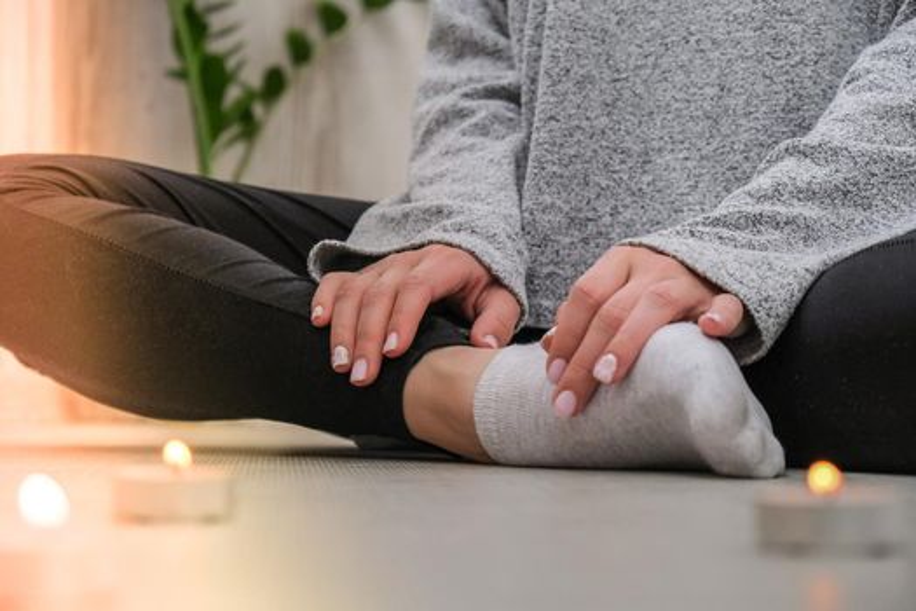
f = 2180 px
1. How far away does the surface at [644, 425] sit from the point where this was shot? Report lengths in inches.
Roughly 37.8 in from the viewpoint.
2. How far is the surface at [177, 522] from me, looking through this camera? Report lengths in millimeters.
The depth is 711 mm.
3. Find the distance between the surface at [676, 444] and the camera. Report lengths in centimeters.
About 95.7 cm.
